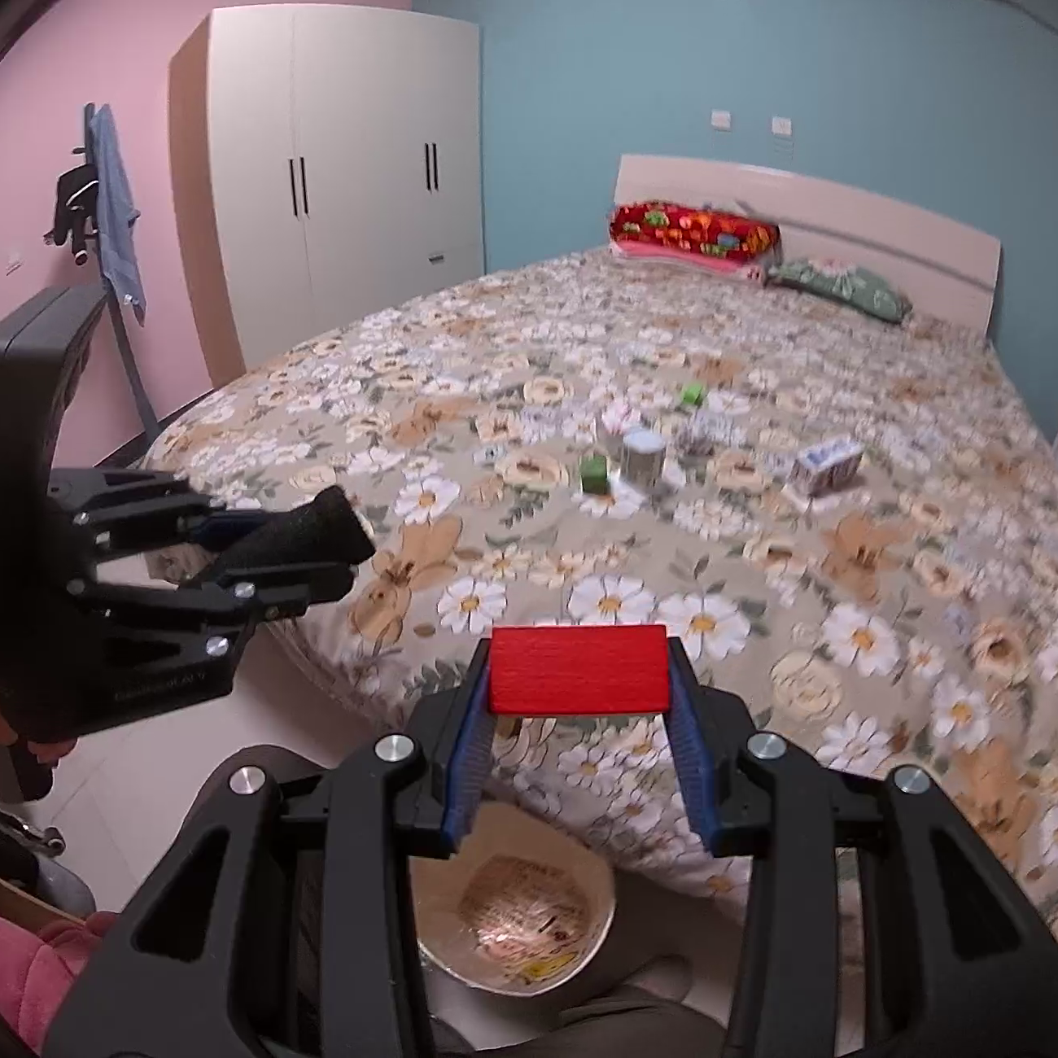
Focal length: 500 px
Reading the image line by line, starting at the top like a page of text, which of the flat red block seen at (578, 670) or the white wardrobe seen at (324, 188) comes later? -> The flat red block
Which side, left or right, should the arm veer to avoid clipping the white wardrobe seen at (324, 188)? -> Right
Which side of the flat red block seen at (578, 670) is the inner side, facing the white wardrobe seen at (324, 188), in the image, right or left? -> Left
